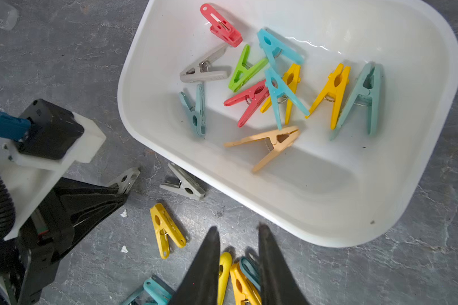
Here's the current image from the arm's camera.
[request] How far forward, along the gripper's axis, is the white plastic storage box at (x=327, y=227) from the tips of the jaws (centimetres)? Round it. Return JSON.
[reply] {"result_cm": 3}
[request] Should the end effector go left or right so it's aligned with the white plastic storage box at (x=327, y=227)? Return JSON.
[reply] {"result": "right"}
